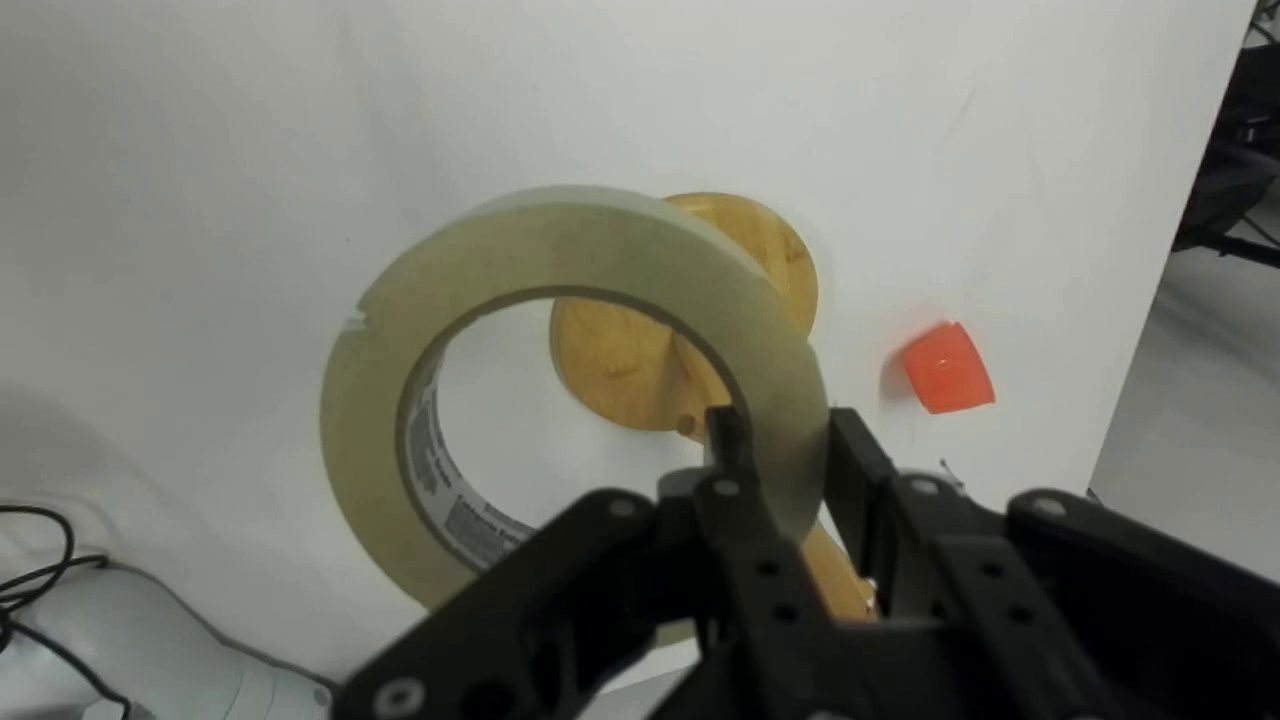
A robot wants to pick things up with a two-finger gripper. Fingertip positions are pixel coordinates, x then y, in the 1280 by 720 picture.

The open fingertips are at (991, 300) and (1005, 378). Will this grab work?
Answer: No

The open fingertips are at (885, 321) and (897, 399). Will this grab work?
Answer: No

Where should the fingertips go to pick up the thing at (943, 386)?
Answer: [[909, 409], [977, 325]]

